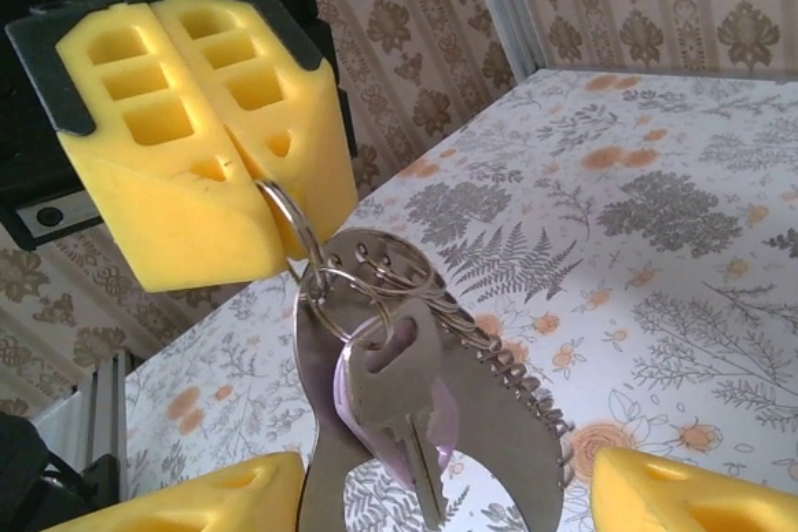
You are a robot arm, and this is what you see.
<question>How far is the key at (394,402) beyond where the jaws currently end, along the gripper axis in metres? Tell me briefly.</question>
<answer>The key at (394,402): 0.009m.</answer>
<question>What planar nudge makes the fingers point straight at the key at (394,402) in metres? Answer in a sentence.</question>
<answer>Correction is 0.010m left and 0.009m up.</answer>
